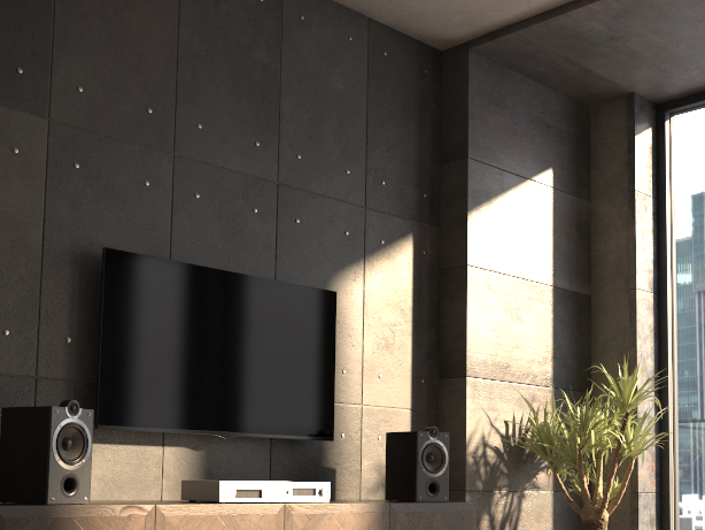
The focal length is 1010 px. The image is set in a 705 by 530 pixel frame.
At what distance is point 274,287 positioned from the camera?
465 cm

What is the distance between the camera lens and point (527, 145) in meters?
6.00

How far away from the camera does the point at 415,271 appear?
17.9ft

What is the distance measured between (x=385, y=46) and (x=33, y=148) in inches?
86.3

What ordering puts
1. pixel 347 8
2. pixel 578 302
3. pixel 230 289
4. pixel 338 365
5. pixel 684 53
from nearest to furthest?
pixel 230 289 < pixel 338 365 < pixel 347 8 < pixel 684 53 < pixel 578 302

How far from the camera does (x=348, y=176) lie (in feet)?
17.1

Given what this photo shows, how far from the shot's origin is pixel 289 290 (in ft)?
15.5

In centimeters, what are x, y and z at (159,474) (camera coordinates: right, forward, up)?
(-81, 417, -87)

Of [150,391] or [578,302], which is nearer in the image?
[150,391]

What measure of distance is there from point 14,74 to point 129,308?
3.25 ft

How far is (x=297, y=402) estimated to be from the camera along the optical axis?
4653 millimetres

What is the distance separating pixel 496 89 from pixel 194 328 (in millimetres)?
2483

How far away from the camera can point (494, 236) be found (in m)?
5.67

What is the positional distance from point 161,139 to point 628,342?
3.10m

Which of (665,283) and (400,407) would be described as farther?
(665,283)

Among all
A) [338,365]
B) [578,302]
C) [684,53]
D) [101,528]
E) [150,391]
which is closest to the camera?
[101,528]

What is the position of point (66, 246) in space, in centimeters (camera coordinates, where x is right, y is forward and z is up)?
(-113, 404, 7)

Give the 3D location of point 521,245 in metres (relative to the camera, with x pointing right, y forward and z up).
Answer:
(0.97, 5.84, 0.11)

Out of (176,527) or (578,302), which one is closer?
(176,527)

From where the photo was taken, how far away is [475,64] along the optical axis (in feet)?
18.9

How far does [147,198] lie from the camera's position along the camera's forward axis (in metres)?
4.34

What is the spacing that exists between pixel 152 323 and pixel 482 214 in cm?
218

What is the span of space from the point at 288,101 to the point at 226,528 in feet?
7.12
